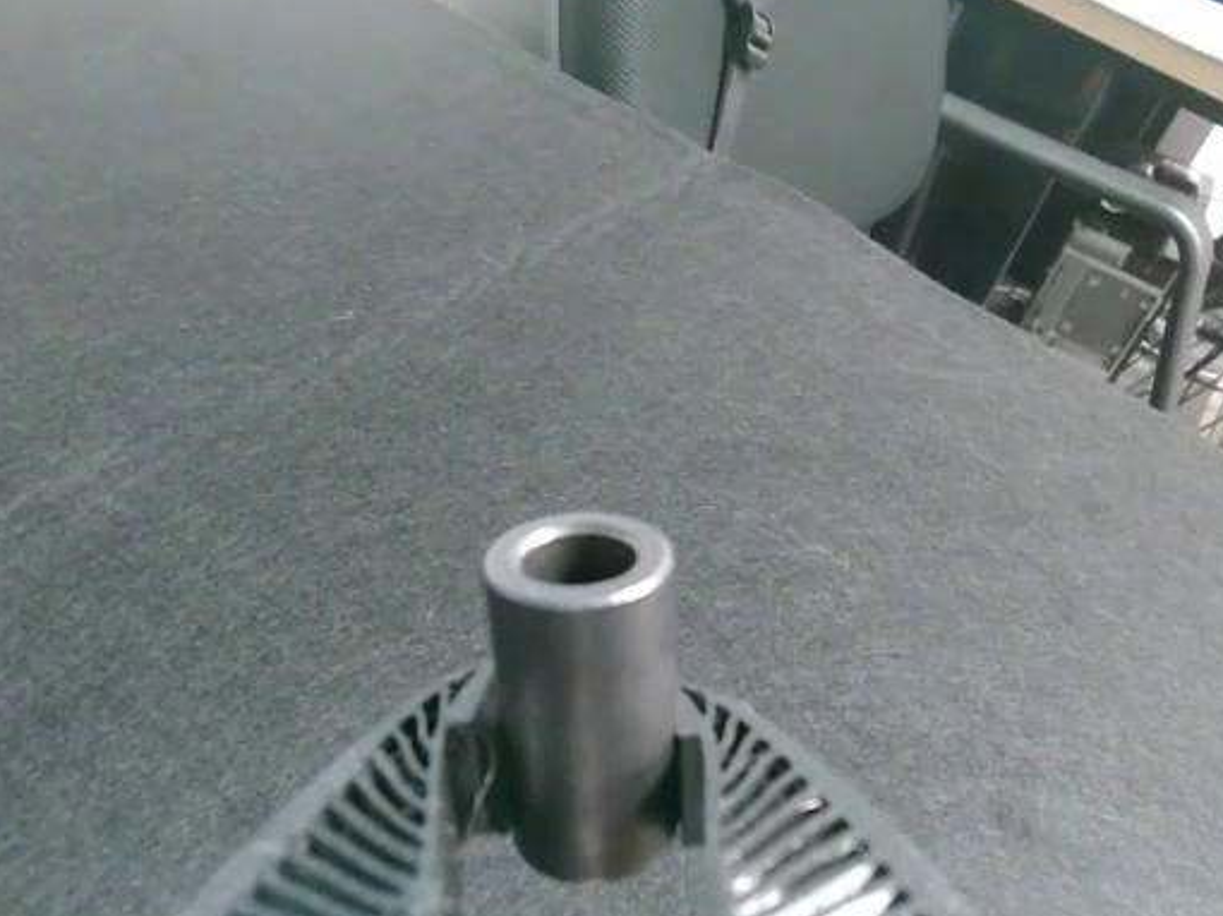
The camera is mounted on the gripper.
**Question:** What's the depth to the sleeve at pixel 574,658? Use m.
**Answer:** 0.104 m.

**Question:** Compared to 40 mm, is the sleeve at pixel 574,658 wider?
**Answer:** No.

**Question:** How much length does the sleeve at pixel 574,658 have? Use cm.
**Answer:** 4.0 cm.

